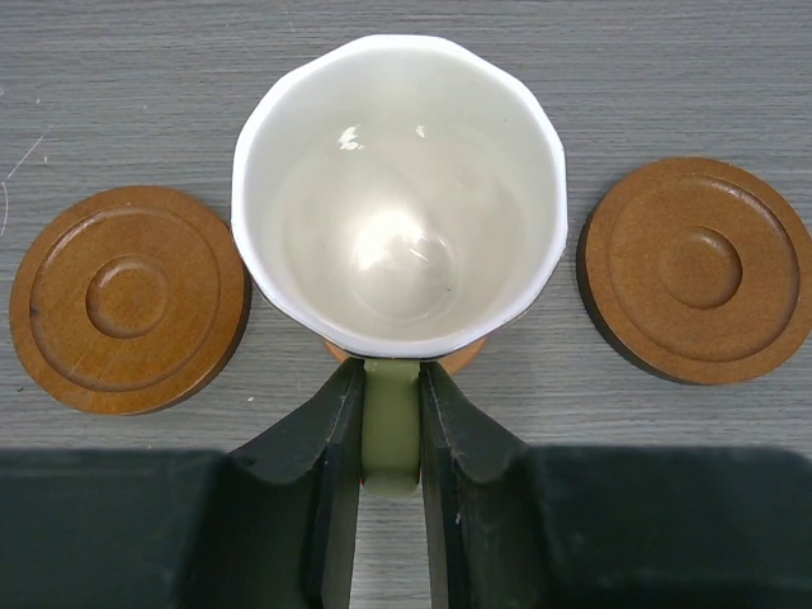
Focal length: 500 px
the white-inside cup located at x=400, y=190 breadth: 8 centimetres.
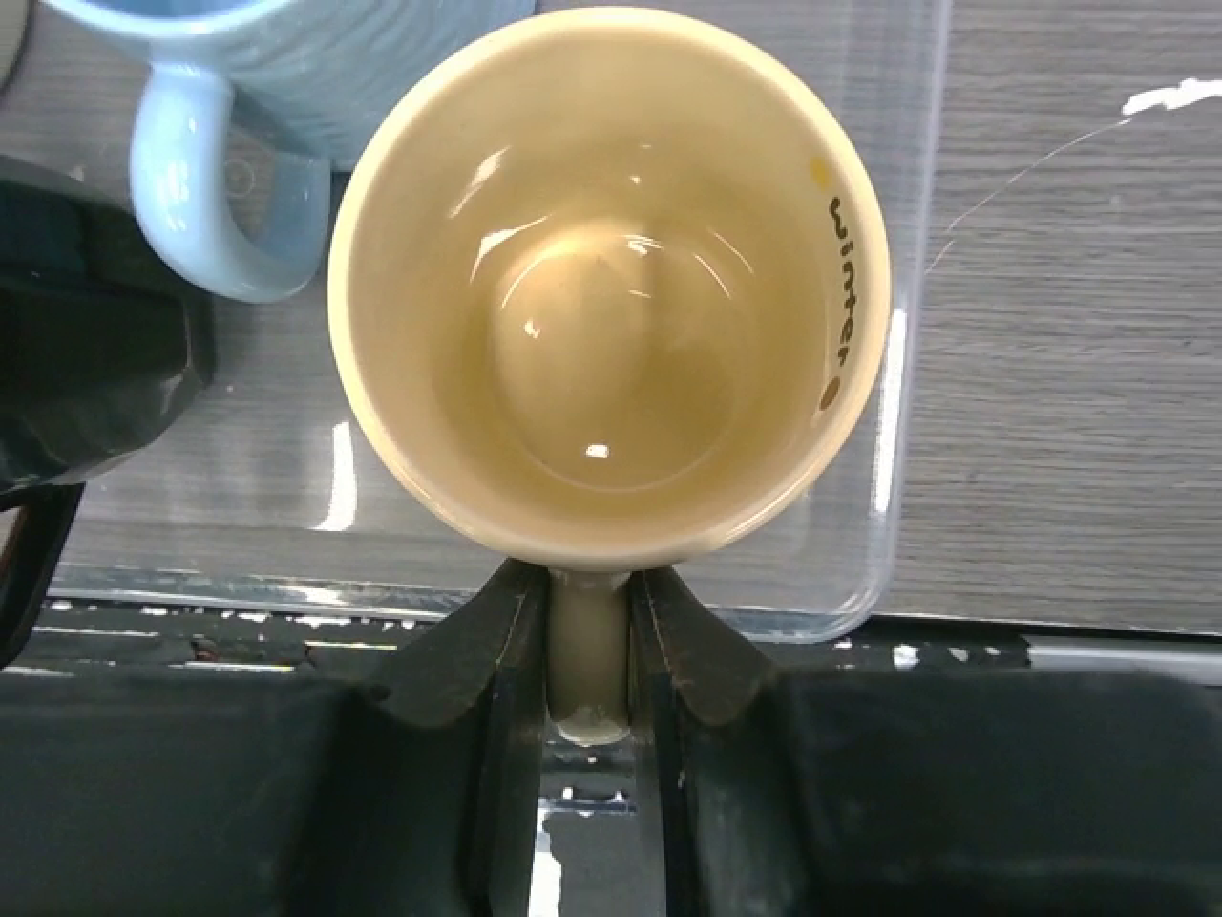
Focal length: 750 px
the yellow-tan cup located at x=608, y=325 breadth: 7 centimetres.
